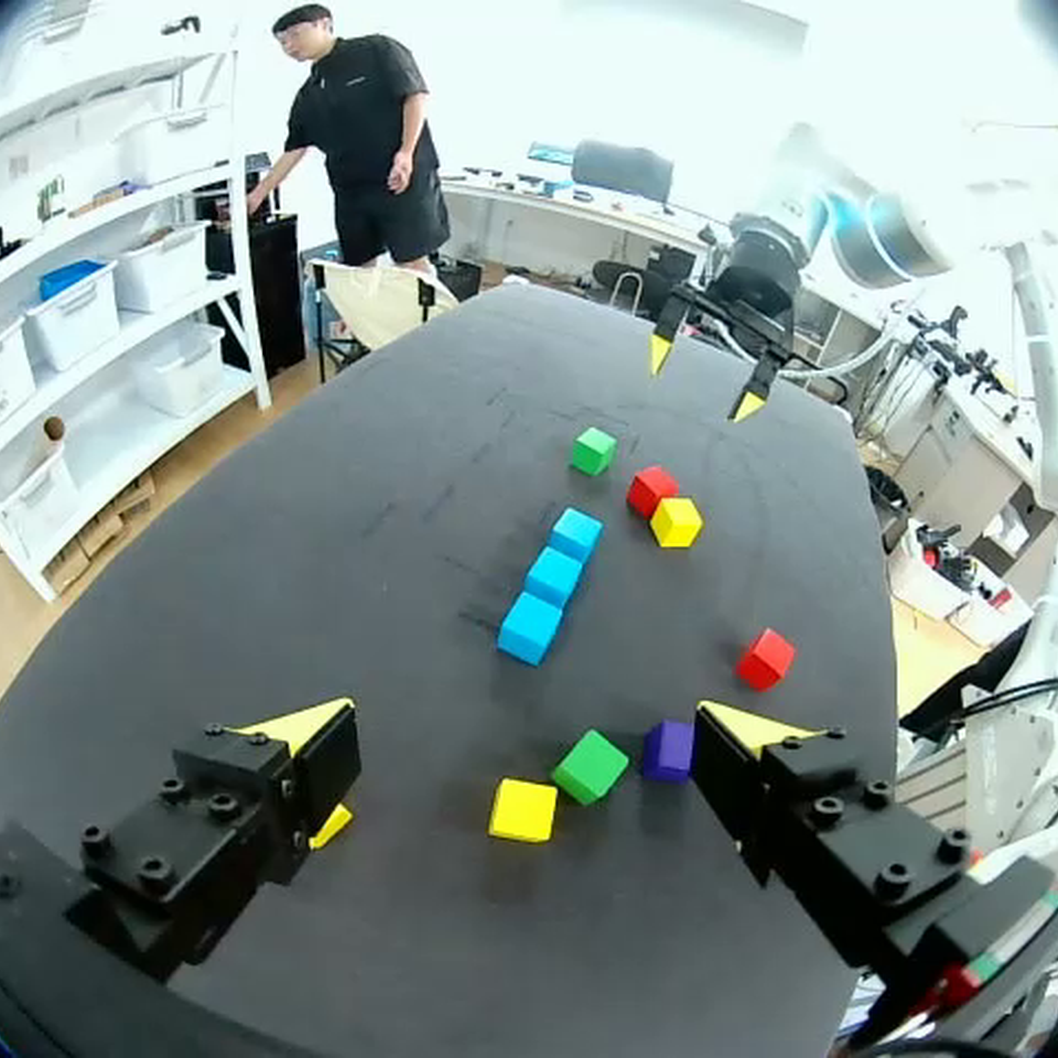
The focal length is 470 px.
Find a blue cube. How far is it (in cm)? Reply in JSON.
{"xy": [530, 627], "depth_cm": 28.6}
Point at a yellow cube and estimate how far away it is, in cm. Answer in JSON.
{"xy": [525, 805], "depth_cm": 21.4}
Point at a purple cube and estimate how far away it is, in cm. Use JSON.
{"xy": [666, 761], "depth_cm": 23.9}
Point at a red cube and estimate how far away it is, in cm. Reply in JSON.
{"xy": [770, 655], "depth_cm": 29.6}
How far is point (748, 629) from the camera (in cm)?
34.6
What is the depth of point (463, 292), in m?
2.340
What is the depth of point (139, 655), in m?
0.243
